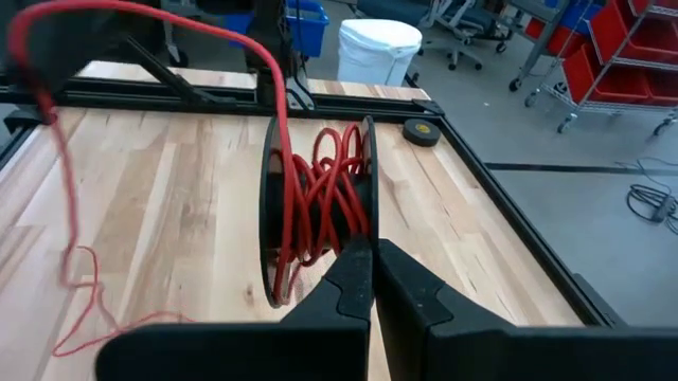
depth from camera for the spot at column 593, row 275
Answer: The camera is 162.1 cm from the spot at column 593, row 275.
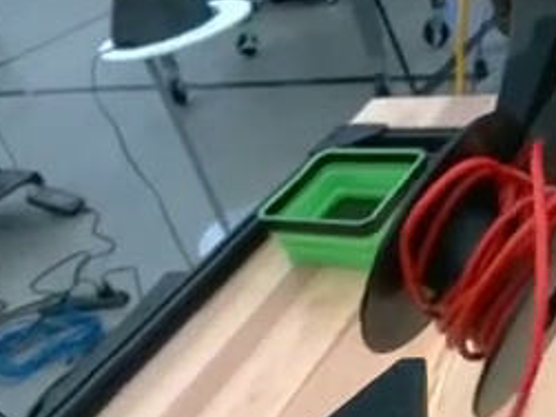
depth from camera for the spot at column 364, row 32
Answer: The camera is 286.7 cm from the spot at column 364, row 32.
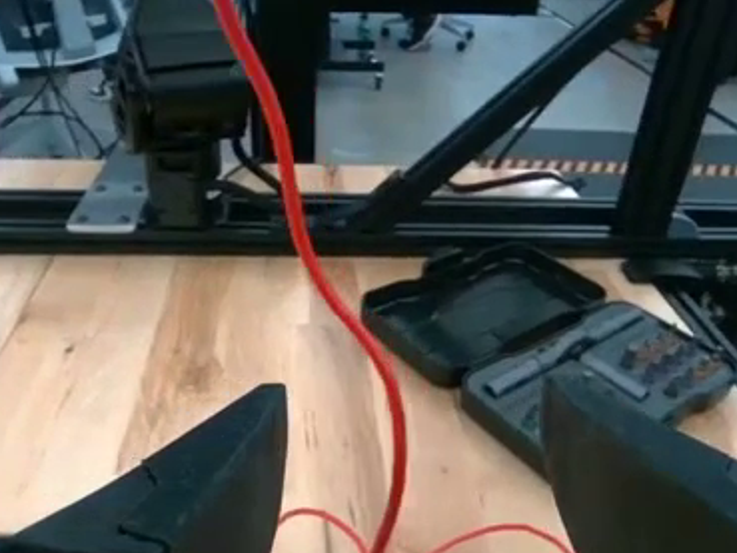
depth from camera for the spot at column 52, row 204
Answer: The camera is 51.7 cm from the spot at column 52, row 204.
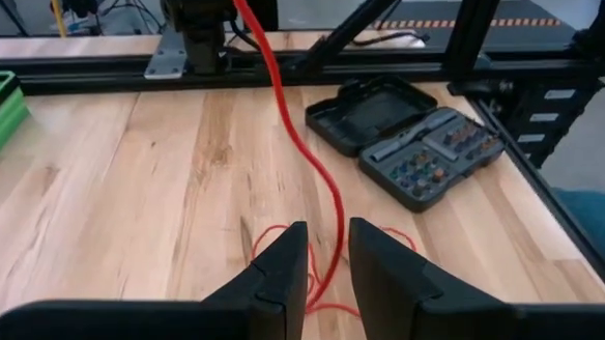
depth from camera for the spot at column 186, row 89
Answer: The camera is 46.9 cm from the spot at column 186, row 89.
